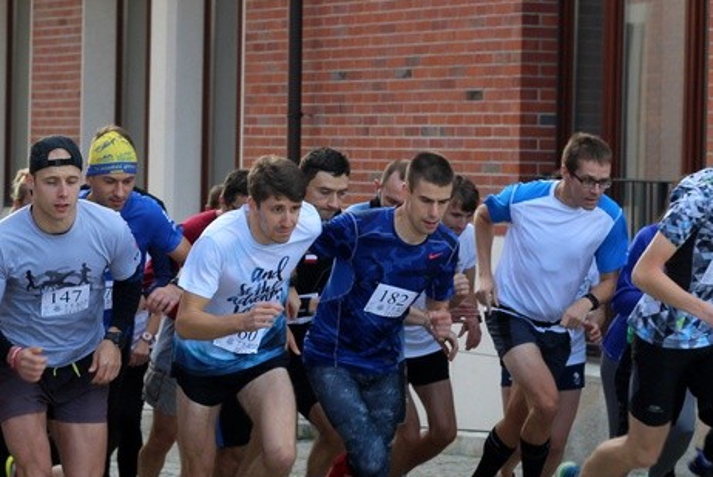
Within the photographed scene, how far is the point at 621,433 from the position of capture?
1605 cm

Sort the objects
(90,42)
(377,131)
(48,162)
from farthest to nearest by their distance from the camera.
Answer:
(90,42), (377,131), (48,162)

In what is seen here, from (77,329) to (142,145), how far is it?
1631 cm

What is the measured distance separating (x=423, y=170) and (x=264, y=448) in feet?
4.12

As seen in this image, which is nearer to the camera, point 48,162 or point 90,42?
point 48,162

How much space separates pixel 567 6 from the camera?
867 inches

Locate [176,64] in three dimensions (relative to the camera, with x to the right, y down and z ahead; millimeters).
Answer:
(-1466, -1422, 27016)

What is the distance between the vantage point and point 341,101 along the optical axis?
24.1 m

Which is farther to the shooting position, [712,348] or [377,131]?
[377,131]

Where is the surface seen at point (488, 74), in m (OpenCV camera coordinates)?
(0.88, -1.09, 22.19)

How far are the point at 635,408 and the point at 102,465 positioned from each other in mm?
2078

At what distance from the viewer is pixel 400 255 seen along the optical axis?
13.3m

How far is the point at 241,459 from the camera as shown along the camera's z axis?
545 inches

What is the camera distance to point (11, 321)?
1233 cm

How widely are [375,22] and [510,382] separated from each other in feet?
25.4

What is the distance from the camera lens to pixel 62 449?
40.9 feet

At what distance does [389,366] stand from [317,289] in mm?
1709

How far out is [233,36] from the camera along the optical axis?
26.9 metres

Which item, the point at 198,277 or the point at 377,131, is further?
the point at 377,131

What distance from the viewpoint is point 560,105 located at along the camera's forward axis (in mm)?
22072

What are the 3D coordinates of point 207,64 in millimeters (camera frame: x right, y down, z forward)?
(-1221, -1430, 27176)

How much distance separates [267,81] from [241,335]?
492 inches

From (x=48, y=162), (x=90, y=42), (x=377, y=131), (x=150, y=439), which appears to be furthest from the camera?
(x=90, y=42)
